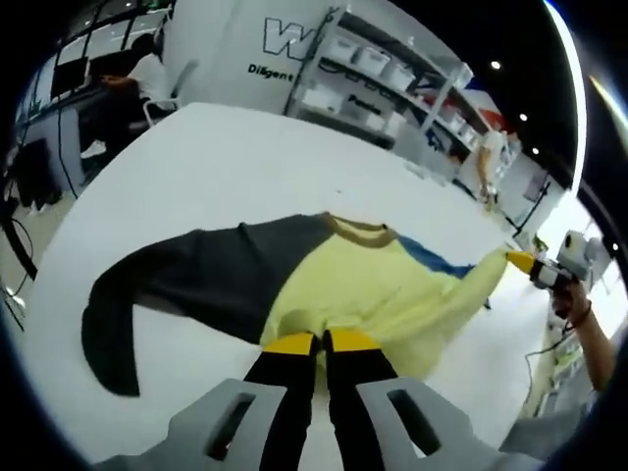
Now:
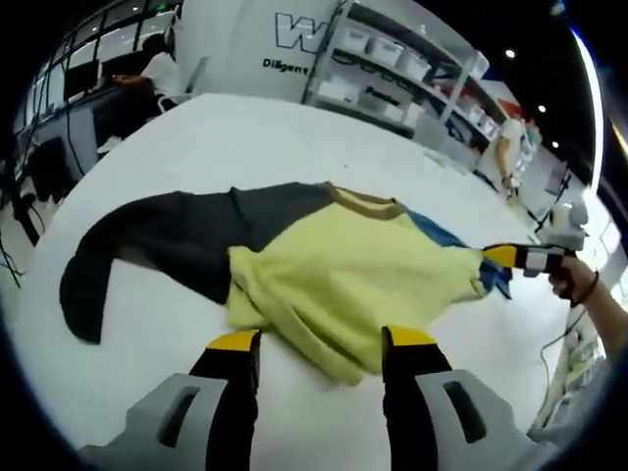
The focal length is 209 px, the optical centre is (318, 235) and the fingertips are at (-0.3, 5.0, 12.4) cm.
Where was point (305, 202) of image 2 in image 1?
[310, 236]
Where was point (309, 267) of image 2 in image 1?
[318, 305]
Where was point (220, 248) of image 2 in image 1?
[240, 292]
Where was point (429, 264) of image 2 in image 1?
[420, 291]
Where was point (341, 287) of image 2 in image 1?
[347, 323]
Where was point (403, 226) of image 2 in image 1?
[395, 252]
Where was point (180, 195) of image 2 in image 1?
[194, 236]
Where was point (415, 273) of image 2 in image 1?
[410, 301]
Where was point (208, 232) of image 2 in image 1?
[226, 275]
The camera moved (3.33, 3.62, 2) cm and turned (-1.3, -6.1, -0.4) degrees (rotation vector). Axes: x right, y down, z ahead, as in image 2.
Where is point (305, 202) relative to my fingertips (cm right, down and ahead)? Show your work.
In image 1: (310, 236)
Lens distortion: small
Corrected for the turn = (310, 236) rotated by (1.3, 6.1, 0.4) degrees = (332, 231)
Parallax in y = 231 - 202 = 29 px
Pixels from centre = 231 - 235 = -4 px
Depth = (focal length * move down - pixels from centre * move ahead) / parallax = (209 * 3.62 - (-4) * 2) / 29 = (756.58 - (-8)) / 29 = 764.58 / 29 = 26.4 cm
Right of the camera = (x - centre x) * depth / focal length = (305 - 318) * 26.4 / 209 = -1.6 cm
Down from the camera = (y - centre y) * depth / focal length = (202 - 235) * 26.4 / 209 = -4.2 cm
Offset = (right, down, depth) - fingertips = (-1.6, -4.2, 26.4) - (-0.3, 5.0, 12.4) = (-1.3, -9.2, 14.0) cm
Would closing now pinch that exact spot? no
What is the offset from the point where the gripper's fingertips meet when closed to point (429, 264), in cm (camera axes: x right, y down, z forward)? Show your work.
In image 1: (420, 291)
Lens distortion: too large to triangulate
Depth by eye: about 19.7 cm
Right of the camera: about 11.8 cm
Down from the camera: about 3.1 cm
Offset = (right, down, depth) - fingertips = (11.8, 3.1, 19.7) - (-0.3, 5.0, 12.4) = (12.1, -1.9, 7.3) cm
Would closing now pinch that exact spot? no
